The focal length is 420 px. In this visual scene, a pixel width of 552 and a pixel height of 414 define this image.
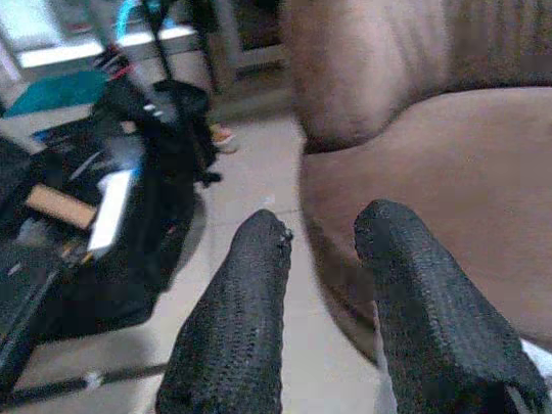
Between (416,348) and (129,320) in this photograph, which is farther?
(129,320)

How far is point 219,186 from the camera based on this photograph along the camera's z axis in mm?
1256

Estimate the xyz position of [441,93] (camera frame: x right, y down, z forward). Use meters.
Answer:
(0.324, -0.223, 0.794)

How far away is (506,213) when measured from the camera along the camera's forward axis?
51.1 centimetres

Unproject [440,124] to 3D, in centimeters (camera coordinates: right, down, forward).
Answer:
(28.1, -14.1, 69.2)

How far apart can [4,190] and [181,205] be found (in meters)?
0.422

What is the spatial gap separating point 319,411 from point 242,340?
2.579ft

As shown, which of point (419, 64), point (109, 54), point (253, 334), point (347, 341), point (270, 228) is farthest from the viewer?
point (109, 54)

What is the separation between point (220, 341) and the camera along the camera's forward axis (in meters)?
0.062

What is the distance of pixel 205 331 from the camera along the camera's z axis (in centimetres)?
6.4

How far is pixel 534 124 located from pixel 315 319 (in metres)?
0.555

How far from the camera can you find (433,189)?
56.6 cm

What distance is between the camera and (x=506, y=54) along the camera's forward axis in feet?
2.412

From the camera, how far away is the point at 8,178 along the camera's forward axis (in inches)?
41.39

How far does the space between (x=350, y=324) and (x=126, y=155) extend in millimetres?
728

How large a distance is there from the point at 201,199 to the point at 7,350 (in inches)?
30.36

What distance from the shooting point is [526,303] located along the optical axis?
45.3 cm

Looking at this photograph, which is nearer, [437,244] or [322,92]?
[437,244]

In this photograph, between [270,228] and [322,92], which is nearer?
[270,228]

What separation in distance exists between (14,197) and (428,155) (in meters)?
0.974

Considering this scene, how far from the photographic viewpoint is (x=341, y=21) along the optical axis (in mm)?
596

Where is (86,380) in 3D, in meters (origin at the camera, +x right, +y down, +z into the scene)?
(-0.269, 0.247, 0.600)

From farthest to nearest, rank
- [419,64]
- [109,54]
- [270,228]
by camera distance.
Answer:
[109,54] > [419,64] > [270,228]
